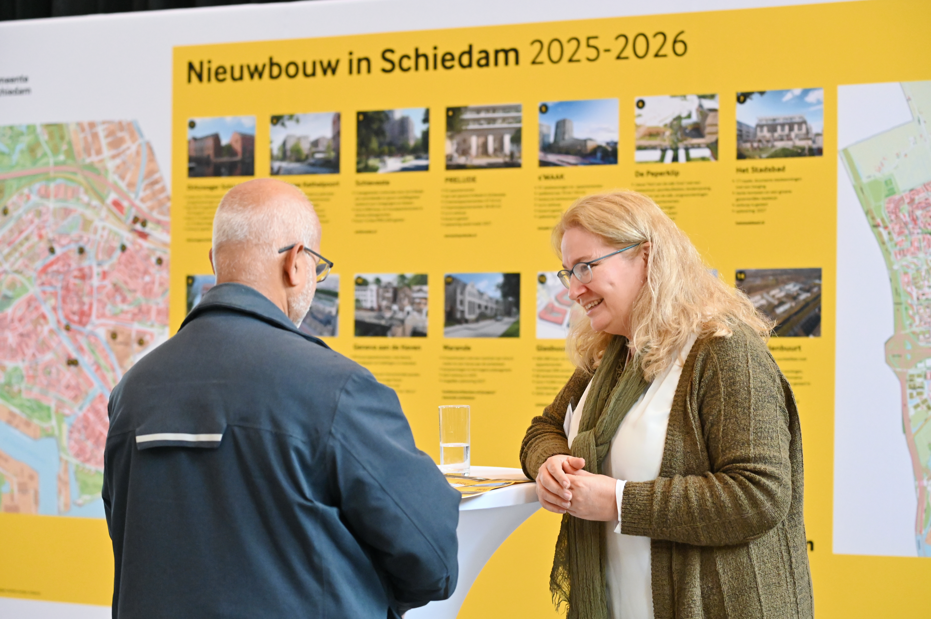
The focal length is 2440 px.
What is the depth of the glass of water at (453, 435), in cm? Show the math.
Edges: (454, 405), (454, 473)
Physical size: about 12.5 cm
Size in pixels = 473 - 405 = 68 px
Depth = focal length * physical size / size in pixels = 2440 * 12.5 / 68 = 448.5 cm
